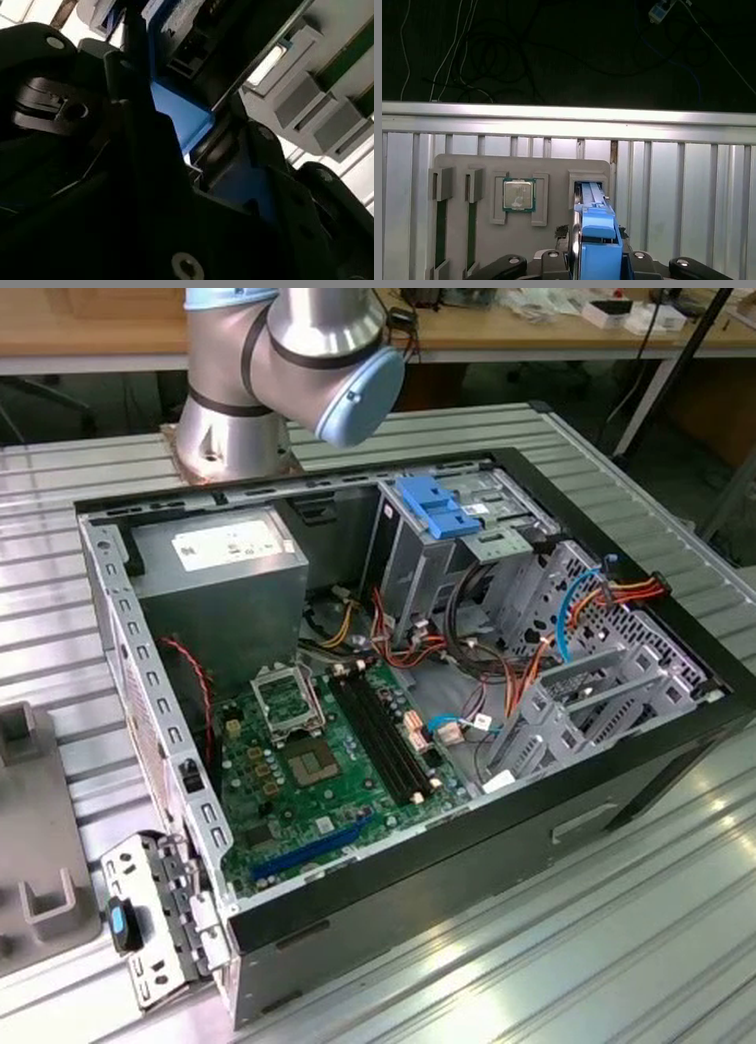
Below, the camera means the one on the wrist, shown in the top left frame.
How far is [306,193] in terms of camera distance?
4.09 inches

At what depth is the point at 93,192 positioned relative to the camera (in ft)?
0.264

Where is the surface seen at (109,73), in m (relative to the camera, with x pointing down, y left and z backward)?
(-0.017, 0.020, -0.108)

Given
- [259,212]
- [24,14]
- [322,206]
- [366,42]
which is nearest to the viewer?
[259,212]

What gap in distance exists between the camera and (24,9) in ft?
0.829

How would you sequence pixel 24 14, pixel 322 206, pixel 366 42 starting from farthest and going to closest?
pixel 366 42, pixel 24 14, pixel 322 206

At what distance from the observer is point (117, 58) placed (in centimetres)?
11.5

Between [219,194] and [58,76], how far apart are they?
5.2cm

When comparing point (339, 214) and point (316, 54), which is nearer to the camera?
point (339, 214)

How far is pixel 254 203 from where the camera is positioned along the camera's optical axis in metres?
0.103

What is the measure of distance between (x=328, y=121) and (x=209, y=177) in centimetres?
19.9

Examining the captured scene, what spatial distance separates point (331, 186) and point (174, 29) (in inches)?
2.50

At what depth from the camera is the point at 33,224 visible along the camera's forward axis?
0.068 meters

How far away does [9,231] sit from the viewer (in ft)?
0.215

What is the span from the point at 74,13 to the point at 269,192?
7.96 inches

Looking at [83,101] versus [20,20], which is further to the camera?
[20,20]

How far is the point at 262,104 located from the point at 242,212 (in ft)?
0.668

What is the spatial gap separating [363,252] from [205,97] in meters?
0.056

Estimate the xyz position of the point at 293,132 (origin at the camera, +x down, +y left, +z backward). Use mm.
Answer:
(-6, -73, -311)

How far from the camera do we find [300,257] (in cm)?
8.3

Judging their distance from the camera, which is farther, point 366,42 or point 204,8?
point 366,42

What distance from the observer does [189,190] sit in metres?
0.083

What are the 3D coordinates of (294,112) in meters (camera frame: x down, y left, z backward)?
(-0.018, -0.068, -0.283)
